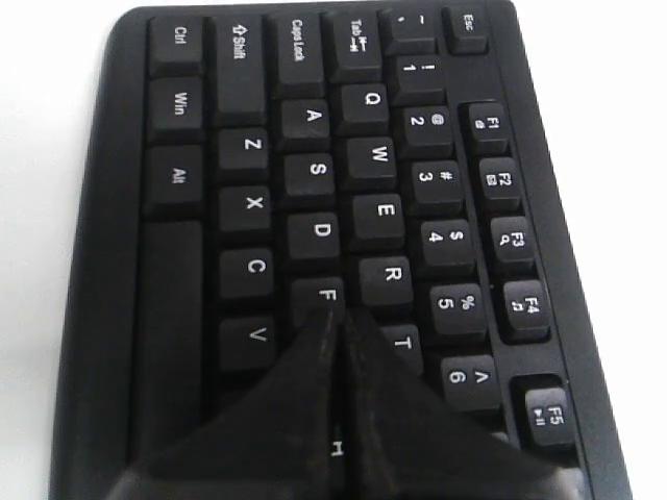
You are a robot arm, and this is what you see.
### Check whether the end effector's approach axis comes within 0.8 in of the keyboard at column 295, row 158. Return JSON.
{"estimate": false}

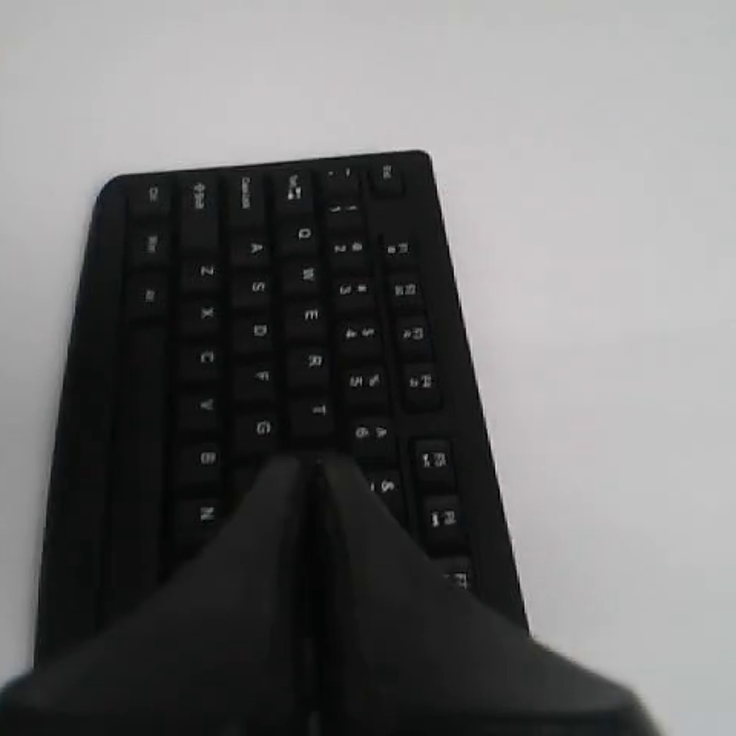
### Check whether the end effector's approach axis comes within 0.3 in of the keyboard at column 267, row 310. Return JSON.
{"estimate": false}

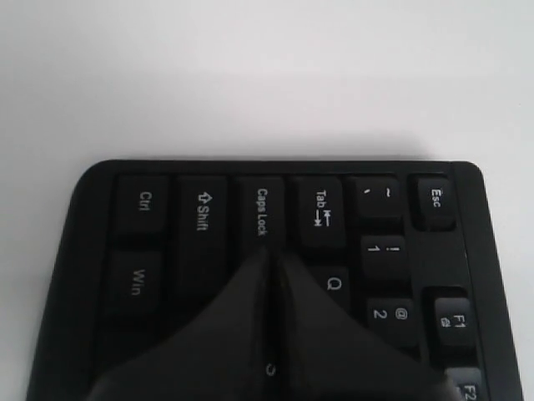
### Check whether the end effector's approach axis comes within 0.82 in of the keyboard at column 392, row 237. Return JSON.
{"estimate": false}

